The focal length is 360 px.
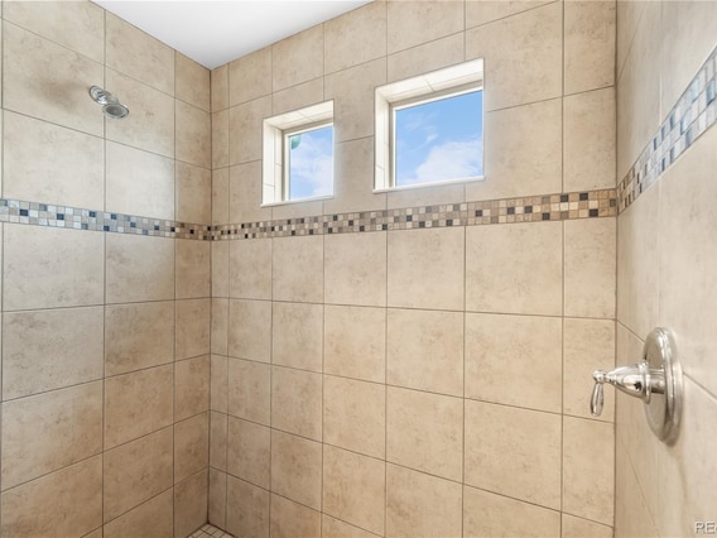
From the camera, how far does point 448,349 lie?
1.44m

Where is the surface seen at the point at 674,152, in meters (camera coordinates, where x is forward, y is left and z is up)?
(0.63, -0.57, 0.21)

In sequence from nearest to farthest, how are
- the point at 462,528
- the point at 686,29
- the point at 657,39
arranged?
the point at 686,29 < the point at 657,39 < the point at 462,528

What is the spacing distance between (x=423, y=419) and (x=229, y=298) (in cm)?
127

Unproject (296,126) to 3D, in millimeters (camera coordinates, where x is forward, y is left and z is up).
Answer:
(2059, 350, 805)

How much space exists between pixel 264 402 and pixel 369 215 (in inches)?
45.1

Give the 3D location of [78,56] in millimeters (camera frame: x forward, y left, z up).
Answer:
(1653, 1239, 945)

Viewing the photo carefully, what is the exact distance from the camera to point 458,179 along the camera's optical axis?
1.43 meters

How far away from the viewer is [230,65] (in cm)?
212

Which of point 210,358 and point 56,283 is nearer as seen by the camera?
point 56,283

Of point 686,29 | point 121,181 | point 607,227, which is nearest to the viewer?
point 686,29

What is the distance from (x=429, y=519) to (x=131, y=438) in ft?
4.80

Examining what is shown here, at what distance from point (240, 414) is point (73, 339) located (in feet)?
2.88

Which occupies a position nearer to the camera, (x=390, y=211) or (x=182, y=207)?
(x=390, y=211)

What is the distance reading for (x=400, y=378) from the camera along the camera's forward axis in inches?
60.8

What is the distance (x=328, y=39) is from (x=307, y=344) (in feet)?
4.91

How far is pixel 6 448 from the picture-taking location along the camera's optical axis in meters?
1.44

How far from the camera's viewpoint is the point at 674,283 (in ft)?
2.01

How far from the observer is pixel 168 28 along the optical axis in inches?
72.9

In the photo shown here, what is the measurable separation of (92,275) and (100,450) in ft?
2.64

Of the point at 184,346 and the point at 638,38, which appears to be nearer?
the point at 638,38

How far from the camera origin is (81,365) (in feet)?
5.39

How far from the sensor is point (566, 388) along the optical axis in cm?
123
